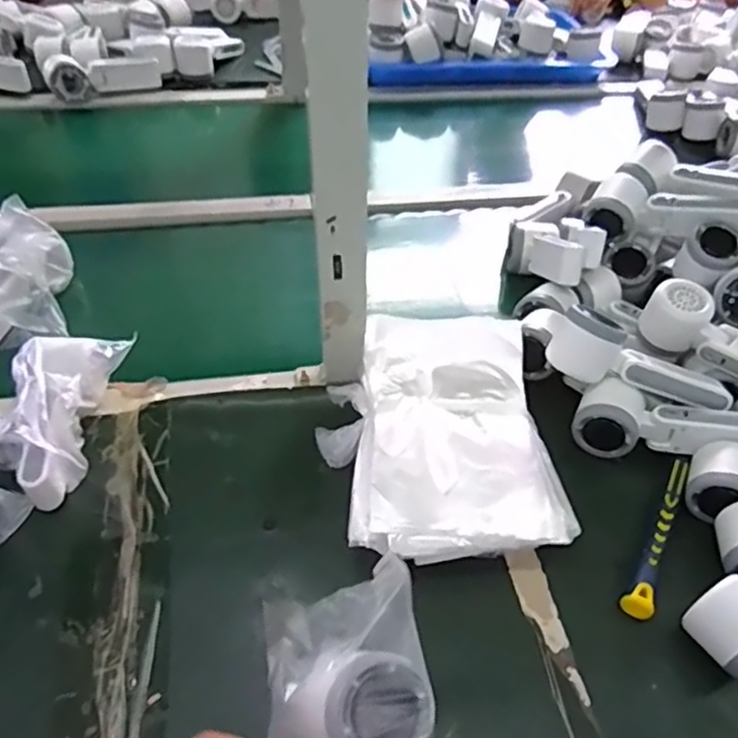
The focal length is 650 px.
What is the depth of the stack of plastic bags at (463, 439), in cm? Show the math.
Edge pixels: (319, 448), (547, 448)
Actual span ~ 19.7 cm
Span in the image = 547 - 319 = 228 px
Depth = focal length * actual span / span in the image = 650 * 19.7 / 228 = 56.2 cm
